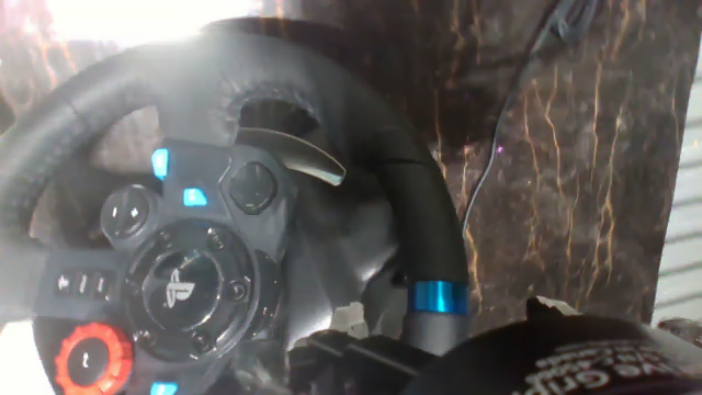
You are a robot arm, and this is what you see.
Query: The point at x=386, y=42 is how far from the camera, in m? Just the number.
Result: 0.388
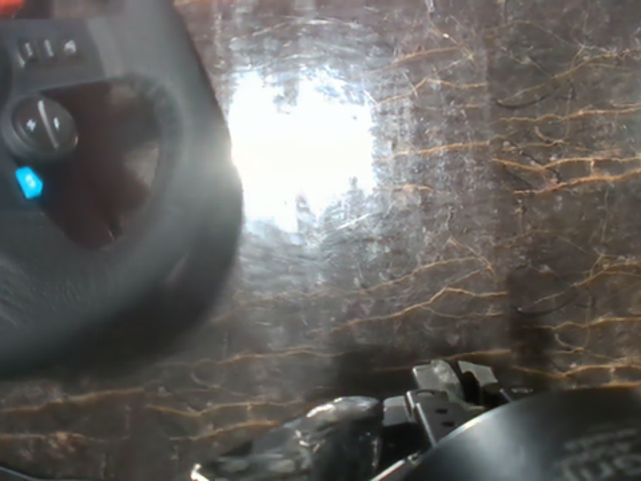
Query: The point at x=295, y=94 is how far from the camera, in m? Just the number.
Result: 0.427
